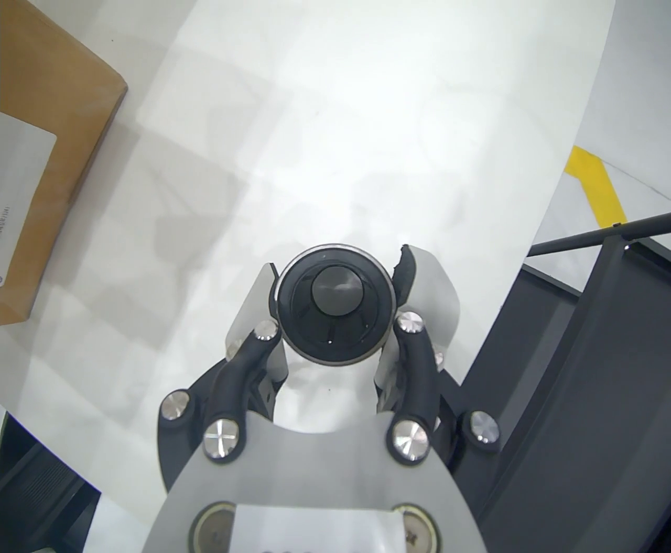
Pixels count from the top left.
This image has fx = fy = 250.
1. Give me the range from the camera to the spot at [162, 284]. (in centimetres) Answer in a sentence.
The spot at [162, 284] lies at roughly 19.1 cm from the camera.
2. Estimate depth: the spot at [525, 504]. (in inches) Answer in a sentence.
The estimated depth of the spot at [525, 504] from the camera is 12.8 in.
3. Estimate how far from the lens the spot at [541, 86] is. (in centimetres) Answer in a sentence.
Seen from the camera, the spot at [541, 86] lies at a depth of 15.4 cm.
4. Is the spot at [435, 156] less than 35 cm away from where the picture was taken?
yes
